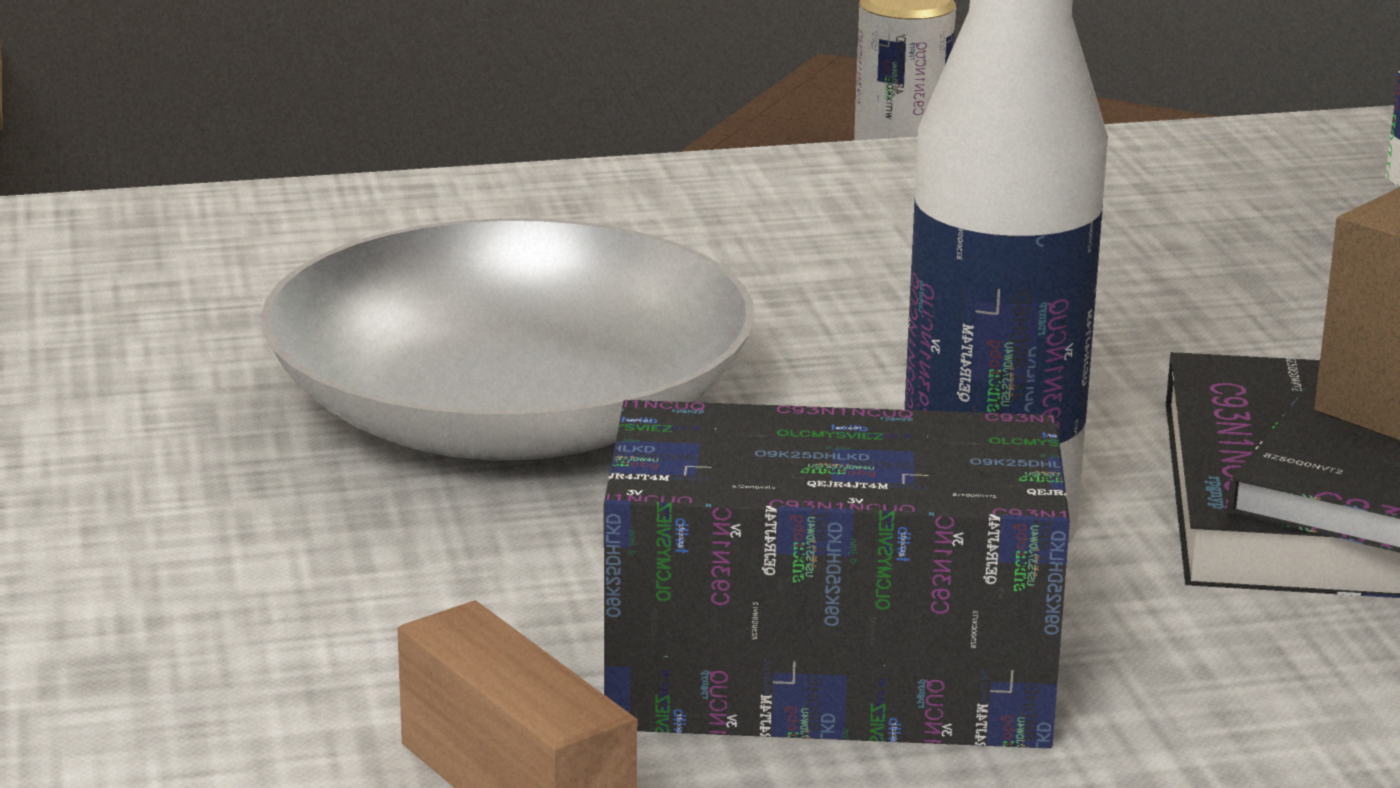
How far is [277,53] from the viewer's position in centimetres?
376.0

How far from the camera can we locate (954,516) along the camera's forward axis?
0.80m

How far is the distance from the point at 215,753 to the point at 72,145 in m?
2.71

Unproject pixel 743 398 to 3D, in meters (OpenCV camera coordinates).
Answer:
(0.016, 0.002, 1.050)

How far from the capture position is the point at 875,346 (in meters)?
1.09

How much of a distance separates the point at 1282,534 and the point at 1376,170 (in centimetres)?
40.4

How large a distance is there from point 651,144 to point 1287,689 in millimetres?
2637

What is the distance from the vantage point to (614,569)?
81.7cm

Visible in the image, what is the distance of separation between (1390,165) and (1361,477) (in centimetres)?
11.3

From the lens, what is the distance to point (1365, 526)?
906mm

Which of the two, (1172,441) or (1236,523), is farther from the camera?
(1172,441)

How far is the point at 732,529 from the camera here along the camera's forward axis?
810 mm

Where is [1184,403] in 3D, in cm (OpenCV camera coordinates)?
(16.9, 0.3, 100.0)

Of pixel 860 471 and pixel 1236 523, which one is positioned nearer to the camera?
pixel 860 471

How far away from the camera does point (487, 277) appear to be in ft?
3.59

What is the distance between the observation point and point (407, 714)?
823mm

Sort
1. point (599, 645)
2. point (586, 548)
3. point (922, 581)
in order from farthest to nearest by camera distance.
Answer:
point (586, 548)
point (599, 645)
point (922, 581)
